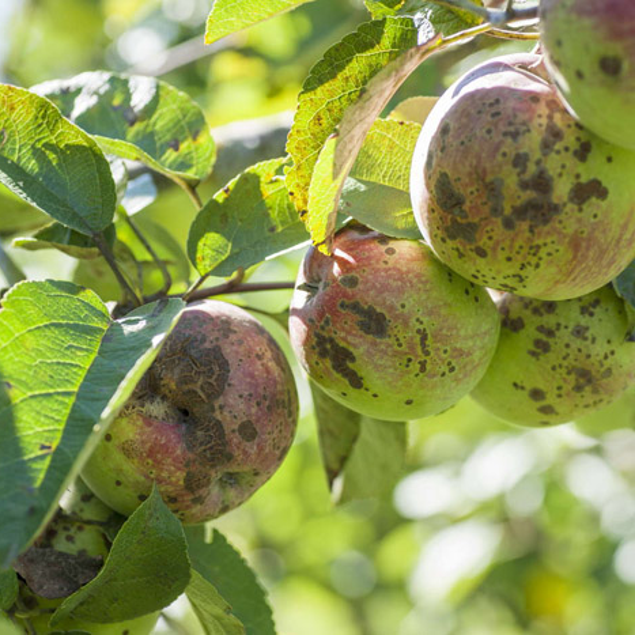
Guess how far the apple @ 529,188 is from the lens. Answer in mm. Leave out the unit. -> 402
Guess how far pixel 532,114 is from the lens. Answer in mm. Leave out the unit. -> 399
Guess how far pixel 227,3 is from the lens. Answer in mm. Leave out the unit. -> 414
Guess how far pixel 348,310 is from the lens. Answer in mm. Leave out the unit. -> 447
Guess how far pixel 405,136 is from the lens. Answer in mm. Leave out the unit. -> 459
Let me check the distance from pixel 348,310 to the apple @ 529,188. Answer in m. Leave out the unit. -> 0.077
